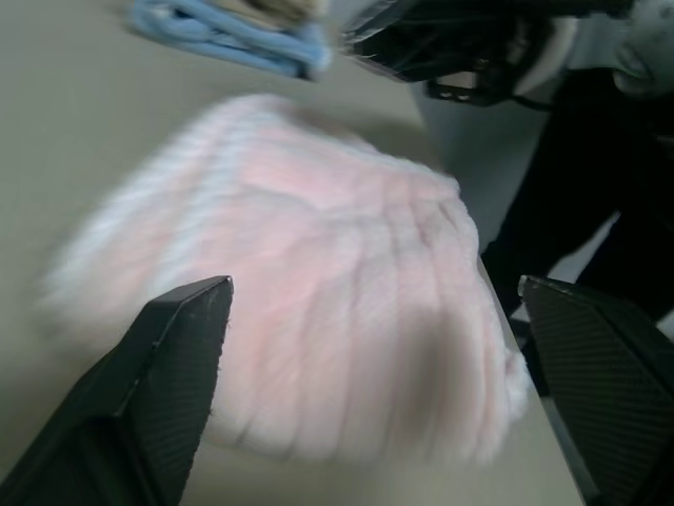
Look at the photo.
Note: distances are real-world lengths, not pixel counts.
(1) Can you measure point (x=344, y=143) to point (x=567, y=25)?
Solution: 118 millimetres
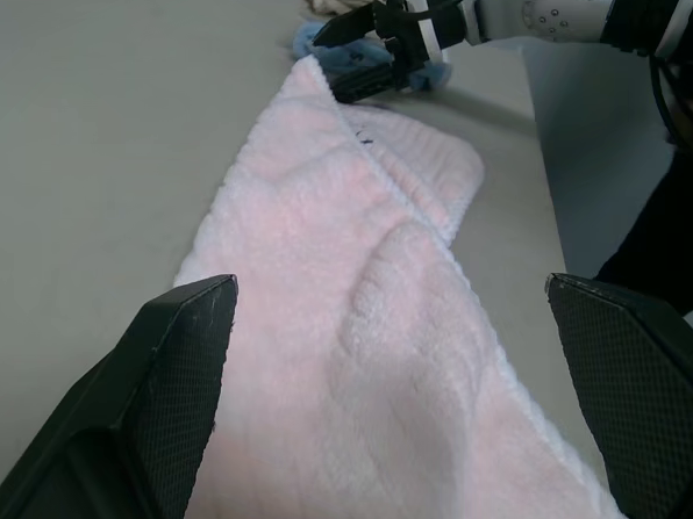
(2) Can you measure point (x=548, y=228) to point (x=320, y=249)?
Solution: 169 millimetres
